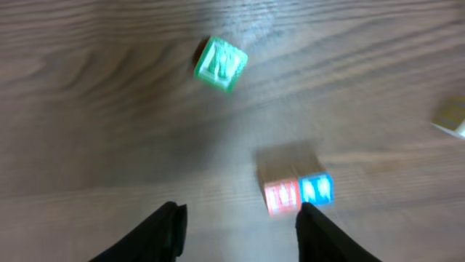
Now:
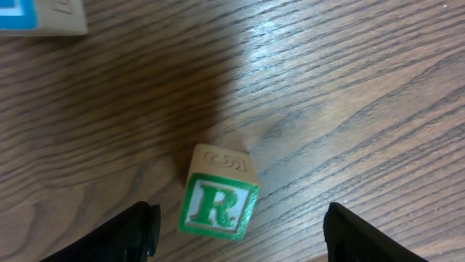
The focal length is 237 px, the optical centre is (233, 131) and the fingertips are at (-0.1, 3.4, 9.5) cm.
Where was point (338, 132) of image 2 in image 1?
[300, 53]
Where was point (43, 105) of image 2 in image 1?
out of view
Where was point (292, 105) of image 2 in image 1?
[276, 26]
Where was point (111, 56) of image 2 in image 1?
out of view
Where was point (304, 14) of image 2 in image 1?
out of view
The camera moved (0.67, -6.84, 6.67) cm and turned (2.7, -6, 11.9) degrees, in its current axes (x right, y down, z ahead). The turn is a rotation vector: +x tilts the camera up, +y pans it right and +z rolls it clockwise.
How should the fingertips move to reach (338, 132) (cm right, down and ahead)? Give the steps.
Same point in image 1: (300, 53)
Lens distortion: small
With the camera's turn undone = (300, 53) rotated by (-2.7, 6, -11.9) degrees = (309, 48)
Disparity in y = 48 - 132 = -84 px
Pixels from centre = 48 - 131 = -83 px
Depth = (focal length × move down - pixels from centre × move ahead) / disparity = (237 × (-6.84) - (-83) × 6.67) / (-84) = (-1621.08 - (-553.61)) / (-84) = -1067.47 / (-84) = 12.7 cm
Right of the camera = (x - centre x) × depth / focal length = (338 - 233) × 12.7 / 237 = 5.6 cm
Down from the camera = (y - centre y) × depth / focal length = (132 - 131) × 12.7 / 237 = 0.1 cm
Offset = (right, down, depth) - fingertips = (5.6, 0.1, 12.7) - (-0.1, 3.4, 9.5) = (5.7, -3.3, 3.2) cm
Between the fingers? no
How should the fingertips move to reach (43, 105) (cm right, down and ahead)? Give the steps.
Same point in image 1: out of view, so can't triangulate
Depth by eye ≈ 10.8 cm
Right of the camera = (x - centre x) × depth / focal length = (43 - 233) × 10.8 / 237 = -8.7 cm
Down from the camera = (y - centre y) × depth / focal length = (105 - 131) × 10.8 / 237 = -1.2 cm
Offset = (right, down, depth) - fingertips = (-8.7, -1.2, 10.8) - (-0.1, 3.4, 9.5) = (-8.6, -4.6, 1.3) cm
Between the fingers? no
